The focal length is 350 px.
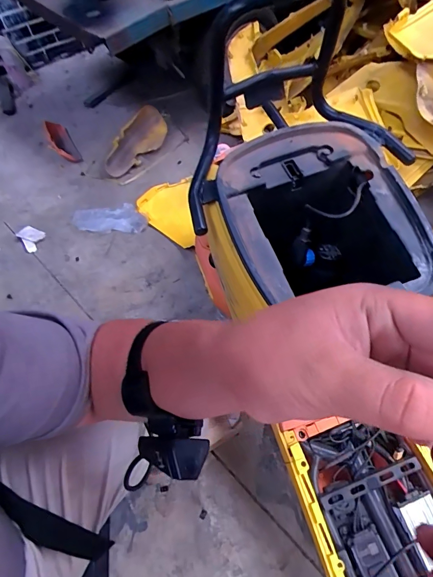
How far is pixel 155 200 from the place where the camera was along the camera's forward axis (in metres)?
1.289

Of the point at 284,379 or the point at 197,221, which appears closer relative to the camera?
the point at 284,379

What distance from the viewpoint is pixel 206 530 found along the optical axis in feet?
2.446

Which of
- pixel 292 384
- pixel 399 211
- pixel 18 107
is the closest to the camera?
pixel 292 384

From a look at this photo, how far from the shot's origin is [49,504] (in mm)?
415

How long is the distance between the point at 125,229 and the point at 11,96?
3.590 ft

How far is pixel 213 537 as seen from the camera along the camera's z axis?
2.421 feet

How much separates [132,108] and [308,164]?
4.790ft

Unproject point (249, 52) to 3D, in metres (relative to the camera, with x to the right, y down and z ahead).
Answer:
(0.137, -0.977, 1.460)

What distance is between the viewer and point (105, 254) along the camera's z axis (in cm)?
115.2

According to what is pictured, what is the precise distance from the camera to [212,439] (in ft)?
2.603

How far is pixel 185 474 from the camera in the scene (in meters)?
0.260

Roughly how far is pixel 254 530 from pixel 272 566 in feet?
0.220

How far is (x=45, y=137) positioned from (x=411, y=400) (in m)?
1.700

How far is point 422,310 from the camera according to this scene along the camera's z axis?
5.82 inches

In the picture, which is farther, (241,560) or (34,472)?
(241,560)

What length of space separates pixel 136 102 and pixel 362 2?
1058 millimetres

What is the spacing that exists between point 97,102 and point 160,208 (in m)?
0.889

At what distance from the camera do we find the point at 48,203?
133.5 centimetres

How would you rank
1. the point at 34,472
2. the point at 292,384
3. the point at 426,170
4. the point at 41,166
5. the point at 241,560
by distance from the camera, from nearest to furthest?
the point at 292,384, the point at 34,472, the point at 241,560, the point at 426,170, the point at 41,166

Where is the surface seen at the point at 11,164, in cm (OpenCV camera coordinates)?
(-85.2, -51.6, 146.3)

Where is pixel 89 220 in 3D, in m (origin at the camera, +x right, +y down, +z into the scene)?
(-0.460, -0.245, 1.276)
